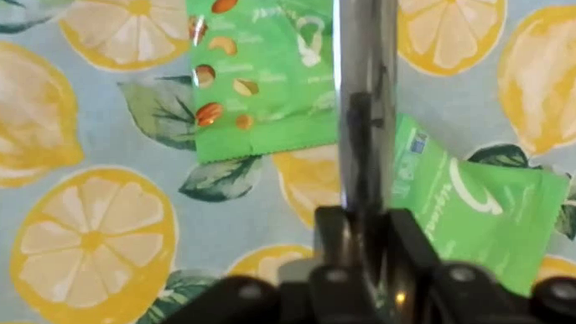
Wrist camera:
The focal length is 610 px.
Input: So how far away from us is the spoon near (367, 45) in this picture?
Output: about 7 in
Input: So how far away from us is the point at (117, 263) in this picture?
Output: about 11 in
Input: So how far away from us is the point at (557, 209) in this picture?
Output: about 12 in
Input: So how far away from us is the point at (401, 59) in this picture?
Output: about 12 in
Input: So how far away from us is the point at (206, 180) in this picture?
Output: about 12 in
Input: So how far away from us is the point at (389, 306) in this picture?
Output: about 6 in
